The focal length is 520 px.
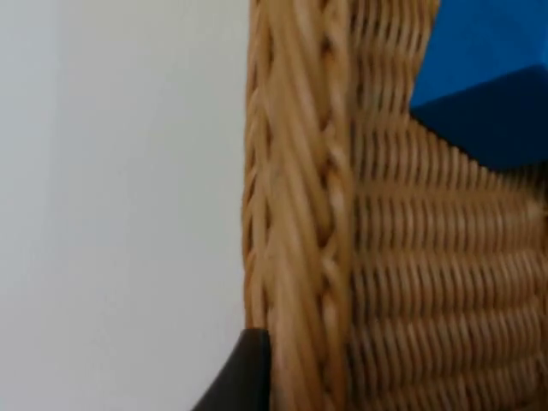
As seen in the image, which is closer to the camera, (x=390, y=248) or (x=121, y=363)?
(x=121, y=363)

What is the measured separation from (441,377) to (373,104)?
3.95 inches

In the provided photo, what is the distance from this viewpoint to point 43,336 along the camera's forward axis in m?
0.150

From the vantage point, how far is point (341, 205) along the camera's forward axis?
0.397 feet

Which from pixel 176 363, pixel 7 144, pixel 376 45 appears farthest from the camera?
pixel 376 45

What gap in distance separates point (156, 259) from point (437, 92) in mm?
113

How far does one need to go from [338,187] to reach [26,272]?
9.2cm

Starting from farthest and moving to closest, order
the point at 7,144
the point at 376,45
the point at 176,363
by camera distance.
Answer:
the point at 376,45
the point at 176,363
the point at 7,144

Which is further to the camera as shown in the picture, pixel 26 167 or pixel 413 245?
pixel 413 245

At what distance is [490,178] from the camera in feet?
0.694

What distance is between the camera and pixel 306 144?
0.404 feet

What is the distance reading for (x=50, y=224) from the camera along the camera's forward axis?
0.502 feet

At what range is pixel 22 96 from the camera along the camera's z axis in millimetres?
151

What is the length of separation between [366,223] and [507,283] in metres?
0.065

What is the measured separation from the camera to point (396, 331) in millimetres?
182

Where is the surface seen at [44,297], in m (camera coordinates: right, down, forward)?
(-0.066, 0.024, 0.151)

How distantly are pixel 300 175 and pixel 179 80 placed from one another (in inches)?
3.00

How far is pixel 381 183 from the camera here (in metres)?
0.188

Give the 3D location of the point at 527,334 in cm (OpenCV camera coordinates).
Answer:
(9.4, 4.5, 20.0)

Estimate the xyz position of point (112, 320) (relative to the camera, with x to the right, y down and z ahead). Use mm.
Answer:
(-50, 32, 160)

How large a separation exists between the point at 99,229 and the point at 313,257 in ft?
0.250

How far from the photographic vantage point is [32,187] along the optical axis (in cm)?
15.1

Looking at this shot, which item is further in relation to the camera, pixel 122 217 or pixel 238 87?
pixel 238 87
